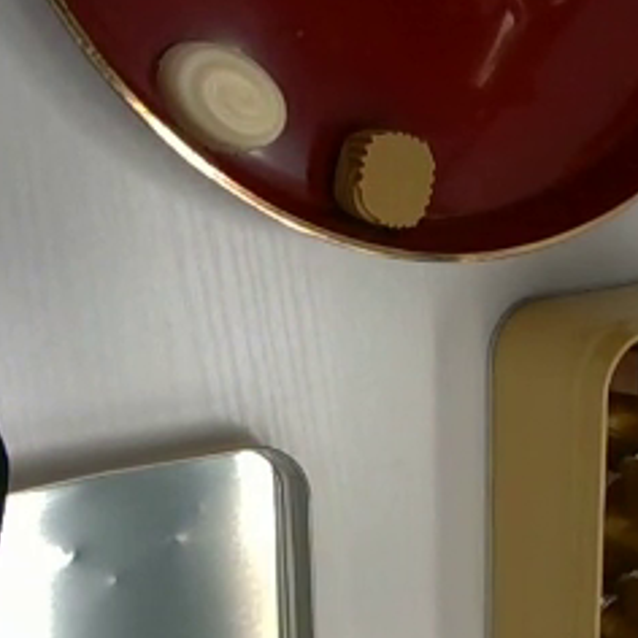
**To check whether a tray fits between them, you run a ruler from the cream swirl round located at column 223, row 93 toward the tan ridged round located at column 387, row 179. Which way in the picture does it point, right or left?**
Right

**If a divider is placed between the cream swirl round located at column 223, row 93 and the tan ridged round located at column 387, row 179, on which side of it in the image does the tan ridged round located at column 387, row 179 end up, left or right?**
Right

